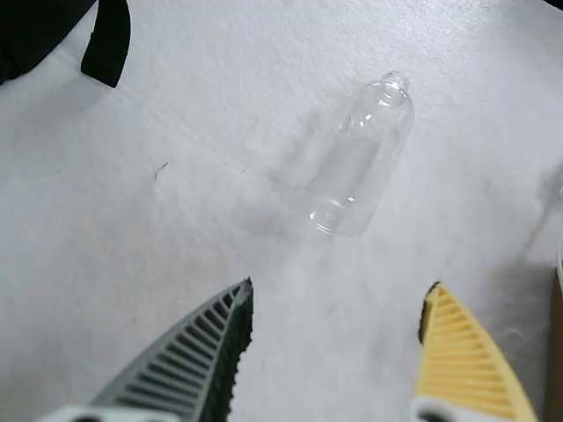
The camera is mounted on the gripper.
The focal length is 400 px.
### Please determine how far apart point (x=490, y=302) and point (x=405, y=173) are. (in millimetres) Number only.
90

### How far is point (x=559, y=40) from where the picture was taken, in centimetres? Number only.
34.7

